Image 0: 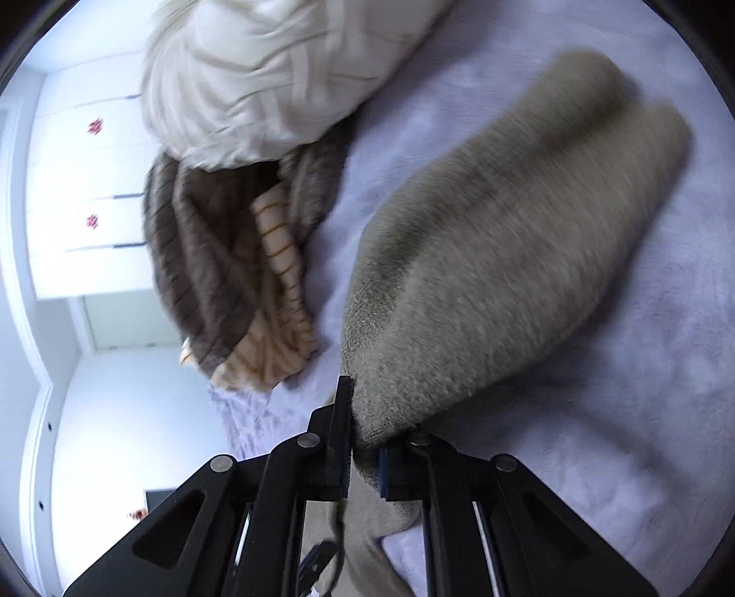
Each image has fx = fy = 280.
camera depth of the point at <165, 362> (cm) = 227.0
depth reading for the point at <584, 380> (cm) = 8.2
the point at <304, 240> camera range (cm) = 21.2
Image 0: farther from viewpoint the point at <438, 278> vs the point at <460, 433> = point at <460, 433>
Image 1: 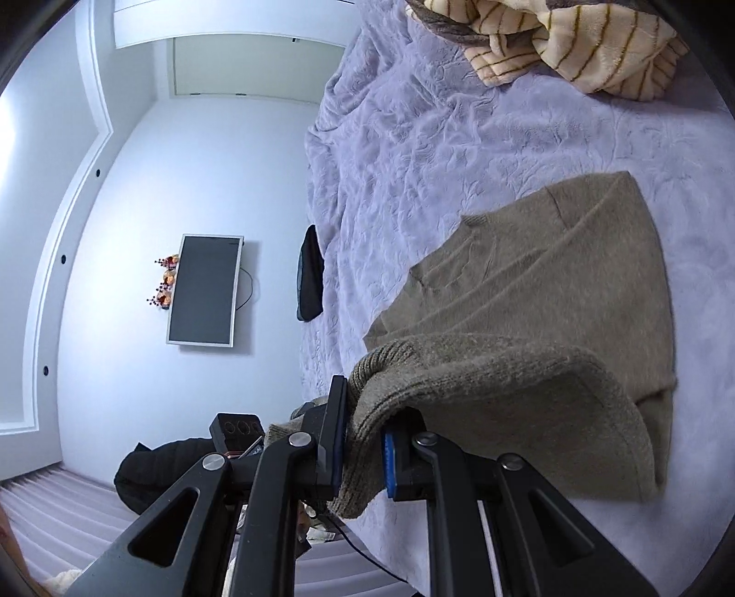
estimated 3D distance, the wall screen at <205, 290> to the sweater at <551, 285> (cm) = 166.9
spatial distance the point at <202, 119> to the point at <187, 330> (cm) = 182.6
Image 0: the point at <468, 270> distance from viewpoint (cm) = 8.4
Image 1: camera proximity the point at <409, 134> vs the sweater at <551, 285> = sweater at <551, 285>
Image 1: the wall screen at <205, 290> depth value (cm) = 146.6
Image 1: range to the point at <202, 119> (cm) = 169.2
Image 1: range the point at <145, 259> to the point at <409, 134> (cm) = 170.4
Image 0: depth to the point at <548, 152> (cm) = 6.7
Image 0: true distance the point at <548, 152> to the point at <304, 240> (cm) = 18.1
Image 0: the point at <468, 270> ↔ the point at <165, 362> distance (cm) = 299.1
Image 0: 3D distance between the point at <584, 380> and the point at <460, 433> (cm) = 6.4
